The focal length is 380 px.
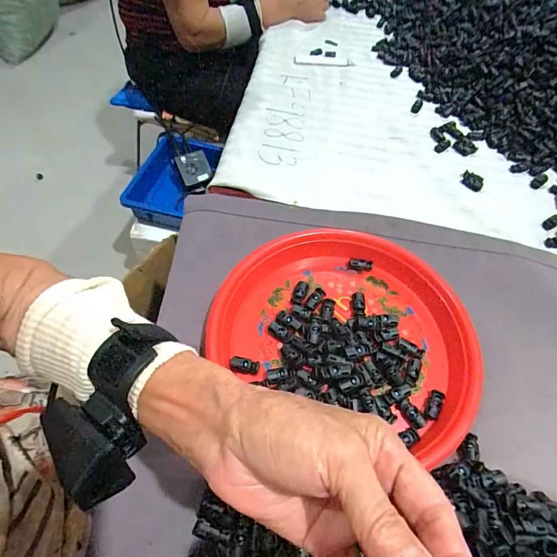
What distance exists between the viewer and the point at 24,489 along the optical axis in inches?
10.72

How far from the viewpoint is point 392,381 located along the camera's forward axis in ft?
1.17

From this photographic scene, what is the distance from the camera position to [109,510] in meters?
0.29

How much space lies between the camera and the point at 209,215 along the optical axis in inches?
18.63

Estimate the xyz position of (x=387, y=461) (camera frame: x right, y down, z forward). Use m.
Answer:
(0.050, 0.084, 0.174)

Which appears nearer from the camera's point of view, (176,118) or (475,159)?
(475,159)

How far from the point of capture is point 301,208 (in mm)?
486

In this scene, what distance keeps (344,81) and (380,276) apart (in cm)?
41.1

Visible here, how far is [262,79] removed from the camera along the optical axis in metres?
0.65

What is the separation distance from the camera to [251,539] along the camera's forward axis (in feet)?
0.94

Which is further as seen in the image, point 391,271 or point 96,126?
point 96,126

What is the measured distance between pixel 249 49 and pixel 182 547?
88.6 centimetres

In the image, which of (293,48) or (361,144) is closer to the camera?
(361,144)

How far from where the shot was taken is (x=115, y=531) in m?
0.29

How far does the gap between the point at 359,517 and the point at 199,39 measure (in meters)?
0.91

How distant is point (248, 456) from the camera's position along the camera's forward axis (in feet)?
0.55

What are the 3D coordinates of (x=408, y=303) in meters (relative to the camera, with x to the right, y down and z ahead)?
(0.142, 0.028, 0.414)

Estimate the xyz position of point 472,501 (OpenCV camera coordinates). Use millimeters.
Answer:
(150, 173, 292)

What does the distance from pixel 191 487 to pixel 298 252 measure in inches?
10.00

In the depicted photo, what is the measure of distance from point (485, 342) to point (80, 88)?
1.61 meters

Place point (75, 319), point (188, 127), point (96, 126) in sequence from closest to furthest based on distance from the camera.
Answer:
point (75, 319), point (188, 127), point (96, 126)

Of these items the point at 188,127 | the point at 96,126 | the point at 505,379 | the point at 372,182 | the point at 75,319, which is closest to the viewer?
the point at 75,319

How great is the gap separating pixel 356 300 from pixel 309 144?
27.8 centimetres
